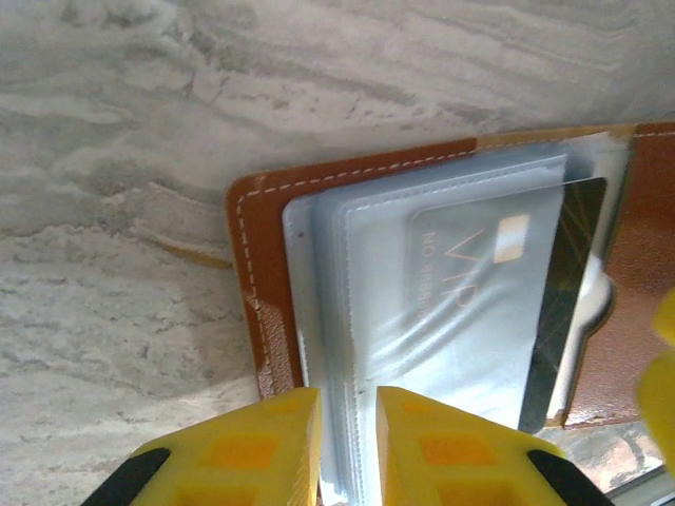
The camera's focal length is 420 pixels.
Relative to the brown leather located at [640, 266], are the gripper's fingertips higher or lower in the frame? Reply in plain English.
The gripper's fingertips are lower in the frame.
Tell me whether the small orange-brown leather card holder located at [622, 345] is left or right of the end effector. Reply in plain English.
Should be right.
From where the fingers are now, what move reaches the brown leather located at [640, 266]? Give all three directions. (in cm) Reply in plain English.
8.3 cm to the right, 1.8 cm up and 3.6 cm forward.
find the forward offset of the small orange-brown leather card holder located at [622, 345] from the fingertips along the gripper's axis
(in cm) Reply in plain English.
About 3.8 cm, forward only.
